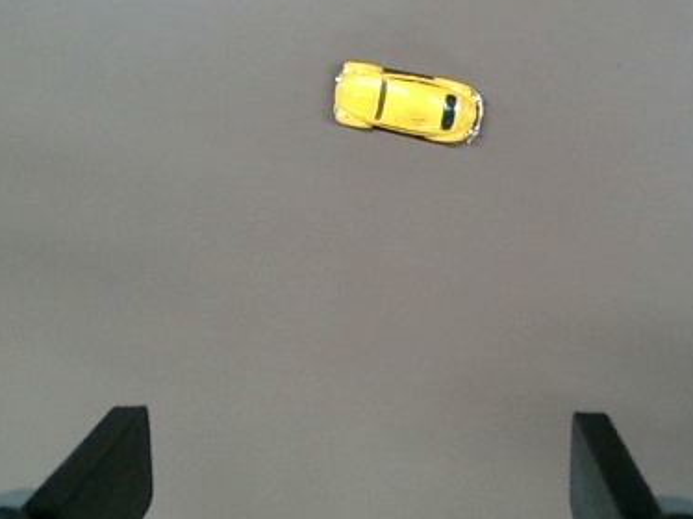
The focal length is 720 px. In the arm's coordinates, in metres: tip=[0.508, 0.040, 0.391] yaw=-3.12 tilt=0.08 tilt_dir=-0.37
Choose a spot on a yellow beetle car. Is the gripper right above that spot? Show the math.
Yellow beetle car: pixel (436, 108)
Spot straight below the gripper: (431, 198)
Gap right in the picture ~ 0.007 m
Gap up in the picture ~ 0.070 m
Picture right, in the arm's axes = (cos(yaw), sin(yaw)) = (cos(-3.12), sin(-3.12)) = (-1.000, -0.022)
Picture up, in the arm's axes = (-sin(yaw), cos(yaw)) = (0.022, -1.000)
Move = gap right * picture right + gap up * picture up = 0.007 * (-1.000, -0.022) + 0.070 * (0.022, -1.000) = (-0.005, -0.070) m
Target = tip + move = (0.508, 0.040) + (-0.005, -0.070) = (0.503, -0.030) m
Distance to move = sqrt((-0.005)**2 + (-0.070)**2) = 0.070 m
Lined up (within 0.02 m)? 0.070 >= 0.02, so no
